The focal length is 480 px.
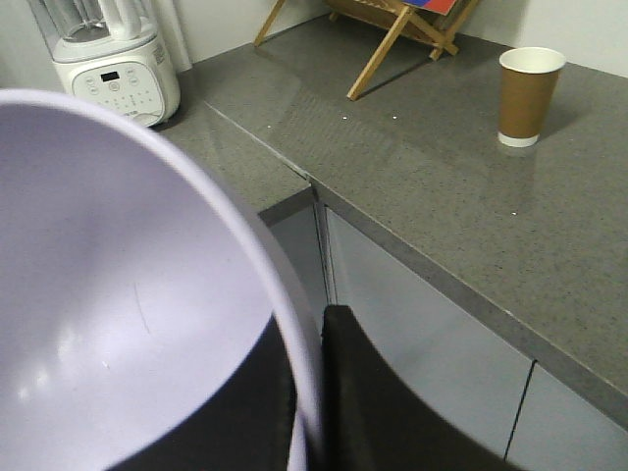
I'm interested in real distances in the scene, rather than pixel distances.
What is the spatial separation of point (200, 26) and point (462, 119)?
2.359 feet

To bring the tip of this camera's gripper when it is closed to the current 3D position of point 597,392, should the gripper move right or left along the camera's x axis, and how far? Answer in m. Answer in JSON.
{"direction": "right", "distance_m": 0.278}

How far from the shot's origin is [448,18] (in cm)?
105.3

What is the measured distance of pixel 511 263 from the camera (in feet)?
1.94

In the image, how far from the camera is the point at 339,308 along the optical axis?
0.11m

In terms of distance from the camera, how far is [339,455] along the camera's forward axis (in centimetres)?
7.6

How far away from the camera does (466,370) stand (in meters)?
0.68

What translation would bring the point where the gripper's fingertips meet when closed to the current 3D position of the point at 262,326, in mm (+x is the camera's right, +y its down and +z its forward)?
(-15, 1, 21)

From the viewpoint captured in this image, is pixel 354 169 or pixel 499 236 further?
pixel 354 169

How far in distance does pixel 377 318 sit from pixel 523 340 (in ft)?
1.11

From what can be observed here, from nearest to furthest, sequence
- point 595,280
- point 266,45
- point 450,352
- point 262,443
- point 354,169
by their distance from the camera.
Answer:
point 262,443
point 595,280
point 450,352
point 354,169
point 266,45

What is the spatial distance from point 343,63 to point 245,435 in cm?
112.7

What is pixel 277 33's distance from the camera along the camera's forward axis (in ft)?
4.38

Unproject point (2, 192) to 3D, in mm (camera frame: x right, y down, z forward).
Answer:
(-88, -8, 138)

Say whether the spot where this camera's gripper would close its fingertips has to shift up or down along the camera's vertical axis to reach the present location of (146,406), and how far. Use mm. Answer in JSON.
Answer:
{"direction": "down", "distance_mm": 30}

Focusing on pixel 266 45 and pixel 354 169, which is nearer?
pixel 354 169

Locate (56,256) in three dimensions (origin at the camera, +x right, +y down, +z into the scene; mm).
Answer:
(-81, 12, 153)

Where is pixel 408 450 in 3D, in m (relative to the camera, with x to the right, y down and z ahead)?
(0.012, 0.029, 0.062)

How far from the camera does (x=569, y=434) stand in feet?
1.84

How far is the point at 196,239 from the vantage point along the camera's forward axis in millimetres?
146

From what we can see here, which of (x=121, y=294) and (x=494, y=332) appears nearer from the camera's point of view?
(x=121, y=294)

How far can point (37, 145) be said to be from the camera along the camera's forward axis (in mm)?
128

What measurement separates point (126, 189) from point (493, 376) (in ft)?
2.00

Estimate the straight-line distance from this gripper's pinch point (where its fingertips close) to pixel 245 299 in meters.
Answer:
0.03

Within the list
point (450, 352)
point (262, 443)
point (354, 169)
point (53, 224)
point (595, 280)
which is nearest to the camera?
point (262, 443)

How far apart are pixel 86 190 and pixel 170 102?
0.88m

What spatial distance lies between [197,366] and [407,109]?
83.2cm
